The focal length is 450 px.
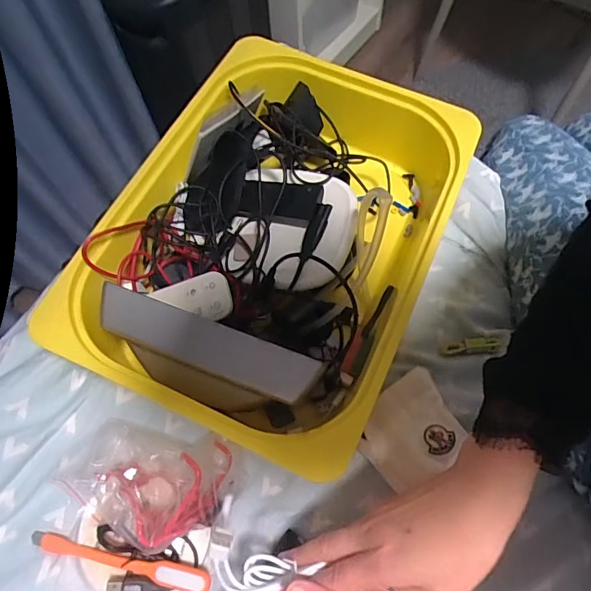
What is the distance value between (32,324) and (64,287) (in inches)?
1.63

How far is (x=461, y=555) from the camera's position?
266 millimetres

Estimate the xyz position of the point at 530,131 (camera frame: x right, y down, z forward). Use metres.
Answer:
(0.311, -0.217, 0.592)

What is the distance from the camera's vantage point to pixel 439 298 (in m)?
0.494

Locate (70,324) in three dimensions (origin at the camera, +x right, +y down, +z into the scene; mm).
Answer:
(-196, 25, 390)

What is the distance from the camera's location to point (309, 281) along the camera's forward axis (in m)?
0.443

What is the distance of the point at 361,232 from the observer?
0.453 metres

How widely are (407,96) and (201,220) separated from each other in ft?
0.878

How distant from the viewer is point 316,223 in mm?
445

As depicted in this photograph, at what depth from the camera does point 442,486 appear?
289 mm

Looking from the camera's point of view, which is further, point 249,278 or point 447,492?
point 249,278

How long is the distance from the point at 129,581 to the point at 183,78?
99.6 centimetres

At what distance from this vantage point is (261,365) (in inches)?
14.62

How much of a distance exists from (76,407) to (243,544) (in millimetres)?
201

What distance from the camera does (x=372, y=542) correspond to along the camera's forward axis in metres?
0.287

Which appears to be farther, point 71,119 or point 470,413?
point 71,119

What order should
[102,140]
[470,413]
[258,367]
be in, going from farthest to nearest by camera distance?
[102,140]
[470,413]
[258,367]

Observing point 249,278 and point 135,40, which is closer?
point 249,278

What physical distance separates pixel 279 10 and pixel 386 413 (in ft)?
3.575

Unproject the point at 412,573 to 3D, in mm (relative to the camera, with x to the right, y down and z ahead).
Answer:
(70, 166, 268)

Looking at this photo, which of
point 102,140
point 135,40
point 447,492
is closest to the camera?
point 447,492

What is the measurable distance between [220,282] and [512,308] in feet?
1.094

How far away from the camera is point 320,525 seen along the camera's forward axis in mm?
398
